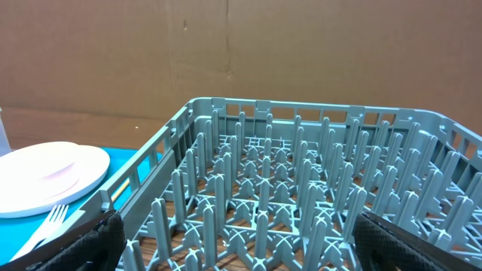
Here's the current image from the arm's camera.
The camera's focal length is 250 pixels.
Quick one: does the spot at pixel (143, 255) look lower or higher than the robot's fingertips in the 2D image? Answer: lower
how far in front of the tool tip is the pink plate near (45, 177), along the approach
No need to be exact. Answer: 210 mm
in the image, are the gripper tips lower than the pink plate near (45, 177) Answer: yes
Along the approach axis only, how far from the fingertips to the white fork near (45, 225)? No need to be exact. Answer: 164 mm
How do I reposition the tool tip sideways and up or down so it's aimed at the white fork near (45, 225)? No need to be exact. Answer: left: 253 mm, down: 167 mm
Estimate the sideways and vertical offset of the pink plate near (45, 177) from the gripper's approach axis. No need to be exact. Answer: left: 272 mm, down: 124 mm
